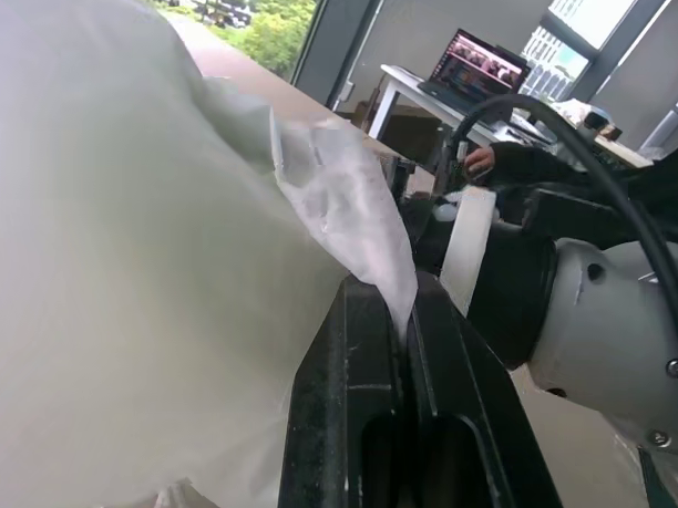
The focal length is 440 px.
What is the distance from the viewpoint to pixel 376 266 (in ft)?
0.26

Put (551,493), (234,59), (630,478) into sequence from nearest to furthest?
(551,493) < (630,478) < (234,59)

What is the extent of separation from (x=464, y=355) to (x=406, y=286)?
1.6 centimetres

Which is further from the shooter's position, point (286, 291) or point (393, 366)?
point (286, 291)

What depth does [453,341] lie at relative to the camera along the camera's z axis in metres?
0.07

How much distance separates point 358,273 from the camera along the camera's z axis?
8.0 centimetres

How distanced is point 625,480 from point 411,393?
29.4 cm

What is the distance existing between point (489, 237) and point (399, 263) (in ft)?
0.23

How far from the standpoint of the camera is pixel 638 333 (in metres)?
0.13

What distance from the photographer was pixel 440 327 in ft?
0.22

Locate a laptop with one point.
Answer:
(489, 65)

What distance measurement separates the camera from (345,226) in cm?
8.6

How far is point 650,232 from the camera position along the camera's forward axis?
116 millimetres

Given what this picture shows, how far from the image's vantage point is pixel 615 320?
13.1 cm

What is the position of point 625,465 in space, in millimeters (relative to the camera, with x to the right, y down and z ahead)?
(188, 139, 280)

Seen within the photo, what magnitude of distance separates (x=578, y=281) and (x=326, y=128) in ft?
0.30

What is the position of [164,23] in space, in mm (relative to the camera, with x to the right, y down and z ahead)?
(-47, -62, 116)

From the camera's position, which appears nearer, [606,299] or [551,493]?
[551,493]
